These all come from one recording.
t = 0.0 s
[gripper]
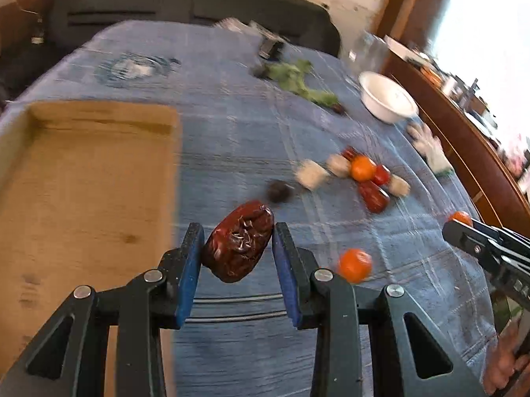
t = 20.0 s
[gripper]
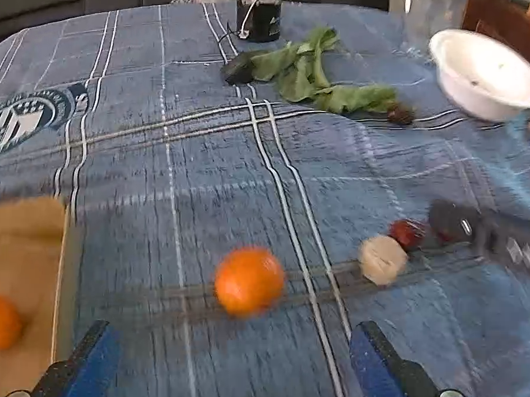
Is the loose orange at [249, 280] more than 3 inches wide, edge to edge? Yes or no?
no
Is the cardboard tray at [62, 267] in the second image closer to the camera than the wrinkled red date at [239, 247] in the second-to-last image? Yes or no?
no
